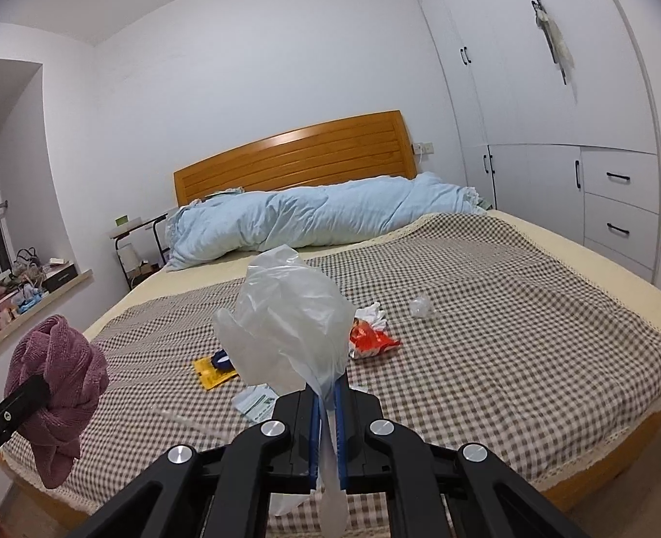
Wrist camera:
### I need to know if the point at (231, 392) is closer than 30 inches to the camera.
Yes

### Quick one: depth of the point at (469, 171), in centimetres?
205.8

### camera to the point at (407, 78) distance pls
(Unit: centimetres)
190.4

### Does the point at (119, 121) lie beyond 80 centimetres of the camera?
Yes

